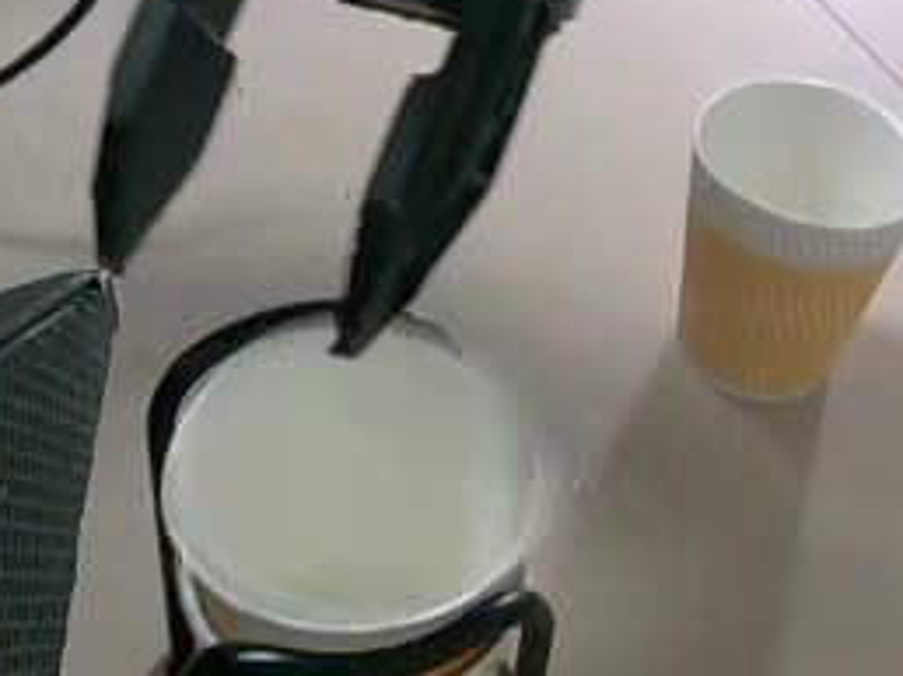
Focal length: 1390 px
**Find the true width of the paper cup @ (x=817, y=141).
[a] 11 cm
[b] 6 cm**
b

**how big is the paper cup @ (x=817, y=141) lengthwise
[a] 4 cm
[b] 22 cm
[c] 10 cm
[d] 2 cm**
c

